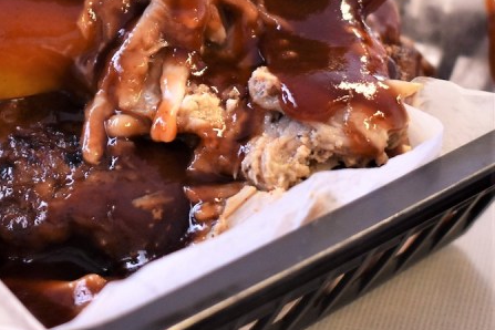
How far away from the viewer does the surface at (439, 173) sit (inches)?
15.4
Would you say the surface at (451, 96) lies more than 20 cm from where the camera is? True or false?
True.
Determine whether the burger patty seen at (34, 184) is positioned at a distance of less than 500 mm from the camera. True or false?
True.
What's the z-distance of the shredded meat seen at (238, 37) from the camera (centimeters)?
42.3
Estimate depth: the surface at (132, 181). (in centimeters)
41.7
